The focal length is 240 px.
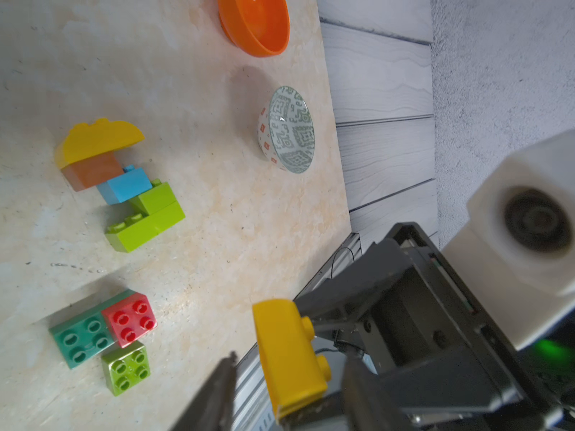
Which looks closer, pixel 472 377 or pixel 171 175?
pixel 472 377

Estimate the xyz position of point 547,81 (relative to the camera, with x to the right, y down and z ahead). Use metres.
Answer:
(0.461, -0.223, 0.445)

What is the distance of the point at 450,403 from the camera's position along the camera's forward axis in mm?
83

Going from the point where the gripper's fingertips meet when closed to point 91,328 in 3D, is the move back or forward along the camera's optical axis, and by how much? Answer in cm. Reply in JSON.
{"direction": "forward", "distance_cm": 10.1}

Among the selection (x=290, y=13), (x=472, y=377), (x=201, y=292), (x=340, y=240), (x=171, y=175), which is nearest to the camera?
(x=472, y=377)

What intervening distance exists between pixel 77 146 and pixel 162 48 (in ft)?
0.477

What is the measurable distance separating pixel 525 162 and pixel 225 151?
309 mm

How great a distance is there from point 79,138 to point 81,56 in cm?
7.8

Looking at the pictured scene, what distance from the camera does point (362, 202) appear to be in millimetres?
664

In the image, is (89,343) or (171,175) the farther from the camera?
(171,175)

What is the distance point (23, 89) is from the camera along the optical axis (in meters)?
0.181

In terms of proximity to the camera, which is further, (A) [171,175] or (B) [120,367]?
(A) [171,175]

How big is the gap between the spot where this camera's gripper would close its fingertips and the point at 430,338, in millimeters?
70

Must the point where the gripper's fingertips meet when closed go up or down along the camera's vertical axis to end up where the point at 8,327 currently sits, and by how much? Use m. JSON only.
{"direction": "down", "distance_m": 0.021}

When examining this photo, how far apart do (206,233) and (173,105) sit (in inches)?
5.63

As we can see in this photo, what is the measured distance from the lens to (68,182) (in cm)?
19.9

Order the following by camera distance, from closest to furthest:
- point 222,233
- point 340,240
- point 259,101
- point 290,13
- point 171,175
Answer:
point 171,175 → point 222,233 → point 259,101 → point 290,13 → point 340,240

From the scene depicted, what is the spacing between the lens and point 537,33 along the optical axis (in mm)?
442

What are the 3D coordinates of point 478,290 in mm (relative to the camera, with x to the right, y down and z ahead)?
(90, 33, 114)

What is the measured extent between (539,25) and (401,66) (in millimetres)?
213

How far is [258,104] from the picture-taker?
382 millimetres

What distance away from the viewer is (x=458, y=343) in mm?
99

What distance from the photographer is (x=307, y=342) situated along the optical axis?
0.082 meters

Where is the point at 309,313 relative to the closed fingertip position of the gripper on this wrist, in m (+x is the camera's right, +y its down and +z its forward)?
(0.011, -0.014, 0.015)

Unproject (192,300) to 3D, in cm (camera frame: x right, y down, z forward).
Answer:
(-11.6, 9.8, 28.9)

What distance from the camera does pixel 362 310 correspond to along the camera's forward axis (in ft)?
0.437

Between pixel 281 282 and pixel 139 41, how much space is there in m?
0.359
